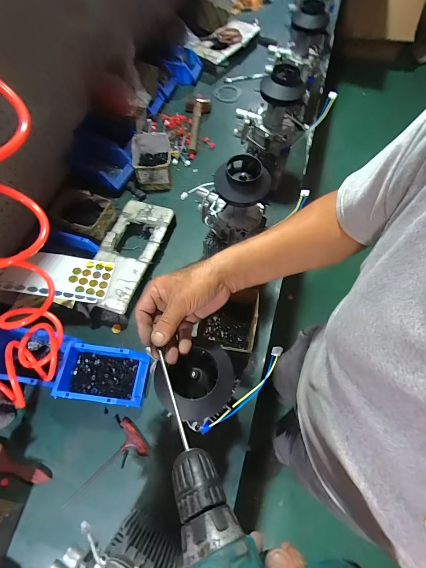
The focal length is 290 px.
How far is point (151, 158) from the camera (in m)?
0.881
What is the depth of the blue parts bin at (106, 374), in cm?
65.1
